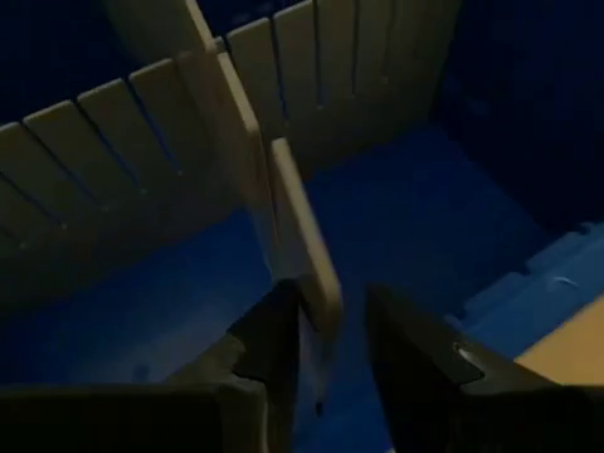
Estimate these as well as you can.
In the wrist camera view, aligning the jaws with the grey divider sheet @ [24, 155] takes a move of 4.6 in left and 1.0 in up.
The forward offset of the grey divider sheet @ [24, 155] from the gripper's fingertips along the gripper's pointing direction is 2.6 in.
